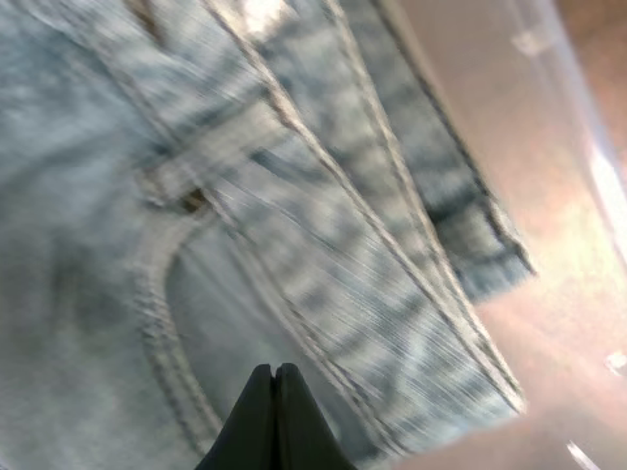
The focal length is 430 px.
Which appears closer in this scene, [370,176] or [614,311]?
[370,176]

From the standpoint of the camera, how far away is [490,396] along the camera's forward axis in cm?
14.6

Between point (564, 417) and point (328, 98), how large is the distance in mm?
275

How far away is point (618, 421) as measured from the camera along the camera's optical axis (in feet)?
0.947

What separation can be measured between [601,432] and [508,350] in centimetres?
9.2

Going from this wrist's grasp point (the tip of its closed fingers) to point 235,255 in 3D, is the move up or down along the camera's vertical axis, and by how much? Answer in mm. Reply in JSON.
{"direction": "up", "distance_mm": 27}

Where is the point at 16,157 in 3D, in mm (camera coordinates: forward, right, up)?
(125, -93, 24)

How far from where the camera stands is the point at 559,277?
0.854ft

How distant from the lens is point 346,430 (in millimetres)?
147

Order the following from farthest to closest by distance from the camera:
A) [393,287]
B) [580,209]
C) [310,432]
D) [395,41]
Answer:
1. [580,209]
2. [393,287]
3. [395,41]
4. [310,432]

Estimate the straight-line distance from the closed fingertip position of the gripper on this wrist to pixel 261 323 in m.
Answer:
0.050

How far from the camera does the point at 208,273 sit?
14.0 centimetres

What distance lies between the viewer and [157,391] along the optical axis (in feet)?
0.451

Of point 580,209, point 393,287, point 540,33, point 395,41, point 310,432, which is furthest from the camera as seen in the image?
point 580,209

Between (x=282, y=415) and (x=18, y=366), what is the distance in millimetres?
109

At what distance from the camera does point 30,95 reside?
12.1cm

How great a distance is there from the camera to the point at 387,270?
0.444 ft

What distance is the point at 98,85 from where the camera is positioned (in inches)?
4.75

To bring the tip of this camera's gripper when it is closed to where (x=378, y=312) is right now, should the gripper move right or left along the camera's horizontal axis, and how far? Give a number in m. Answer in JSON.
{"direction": "right", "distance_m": 0.029}

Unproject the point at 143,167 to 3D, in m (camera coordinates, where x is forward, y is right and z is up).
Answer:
(0.131, -0.054, 0.021)

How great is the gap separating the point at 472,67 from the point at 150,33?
17.6 cm

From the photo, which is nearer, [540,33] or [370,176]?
[370,176]

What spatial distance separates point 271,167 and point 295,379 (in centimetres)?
6.6

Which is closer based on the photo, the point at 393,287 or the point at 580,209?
the point at 393,287

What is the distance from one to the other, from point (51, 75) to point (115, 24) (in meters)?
0.029

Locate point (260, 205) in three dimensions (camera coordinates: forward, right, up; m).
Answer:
(0.132, -0.017, 0.009)

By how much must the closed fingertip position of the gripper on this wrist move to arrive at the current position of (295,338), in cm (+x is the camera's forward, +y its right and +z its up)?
(4.9, 0.2, -0.1)
